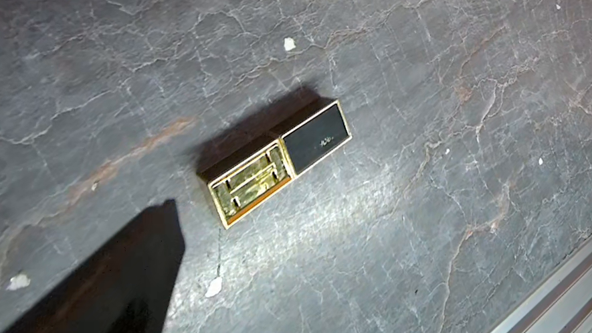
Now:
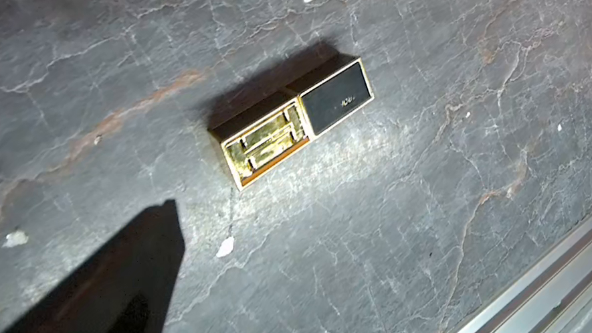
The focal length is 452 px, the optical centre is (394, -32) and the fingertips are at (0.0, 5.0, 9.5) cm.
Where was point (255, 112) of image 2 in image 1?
[241, 154]
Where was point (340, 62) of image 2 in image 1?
[319, 105]
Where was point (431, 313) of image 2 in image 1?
out of view
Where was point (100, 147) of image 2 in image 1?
[97, 193]
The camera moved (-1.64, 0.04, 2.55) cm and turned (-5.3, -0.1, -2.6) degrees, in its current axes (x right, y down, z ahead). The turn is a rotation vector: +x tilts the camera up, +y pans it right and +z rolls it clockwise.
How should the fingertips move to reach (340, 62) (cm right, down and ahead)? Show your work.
Match in image 1: (319, 105)
Lens distortion: small
With the camera's turn undone = (319, 105) rotated by (5.3, 0.1, 2.6) degrees = (316, 57)
Disparity in x = 316 - 340 = -24 px
Pixels from centre = 316 - 394 = -78 px
Depth = (focal length * move right - pixels from centre * move ahead) / disparity = (452 * (-1.64) - (-78) * 2.55) / (-24) = (-741.28 - (-198.9)) / (-24) = -542.38 / (-24) = 22.6 cm
Right of the camera ~ -2.7 cm
Down from the camera ~ 4.4 cm
From the fingertips = (right, down, depth) - fingertips = (-2.7, 4.4, 22.6) - (0.0, 5.0, 9.5) = (-2.7, -0.6, 13.1) cm
If I closed now, would that point be between the fingertips? no
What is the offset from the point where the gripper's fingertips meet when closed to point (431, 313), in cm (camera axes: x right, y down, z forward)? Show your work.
Match in image 1: out of view, so can't triangulate
Depth ~ 27.7 cm
Right of the camera ~ 2.3 cm
Down from the camera ~ 19.8 cm
From the fingertips = (right, down, depth) - fingertips = (2.3, 19.8, 27.7) - (0.0, 5.0, 9.5) = (2.3, 14.8, 18.2) cm
If I closed now, would that point be between the fingertips? no
